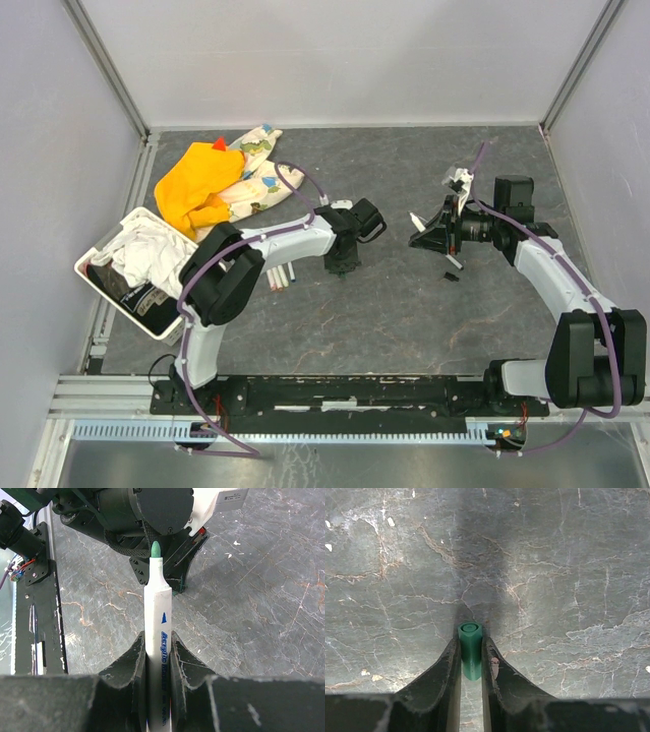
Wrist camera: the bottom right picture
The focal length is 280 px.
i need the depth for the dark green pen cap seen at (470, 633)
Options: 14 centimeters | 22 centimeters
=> 14 centimeters
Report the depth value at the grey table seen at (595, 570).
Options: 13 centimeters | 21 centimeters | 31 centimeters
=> 13 centimeters
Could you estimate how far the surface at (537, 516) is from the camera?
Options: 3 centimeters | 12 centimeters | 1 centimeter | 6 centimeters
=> 12 centimeters
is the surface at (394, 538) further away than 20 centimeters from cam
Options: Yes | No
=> No
